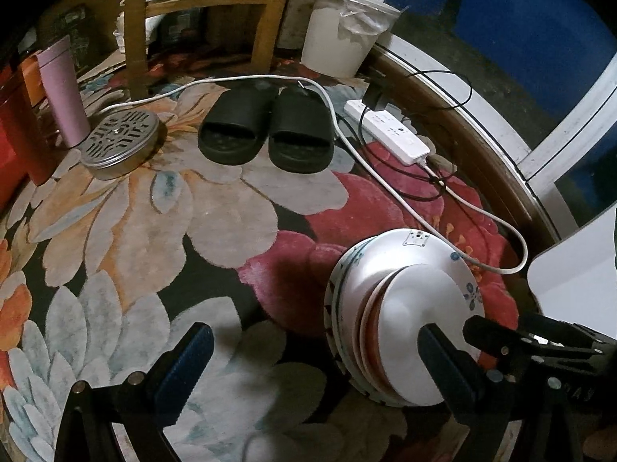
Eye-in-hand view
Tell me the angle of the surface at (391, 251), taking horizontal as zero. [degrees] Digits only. 40
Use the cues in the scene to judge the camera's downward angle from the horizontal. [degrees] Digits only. 56
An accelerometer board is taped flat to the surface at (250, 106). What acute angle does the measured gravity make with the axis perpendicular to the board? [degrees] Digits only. 14
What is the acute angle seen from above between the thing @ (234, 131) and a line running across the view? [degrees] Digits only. 88
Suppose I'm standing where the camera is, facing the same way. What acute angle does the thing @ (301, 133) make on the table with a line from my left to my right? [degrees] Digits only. 86
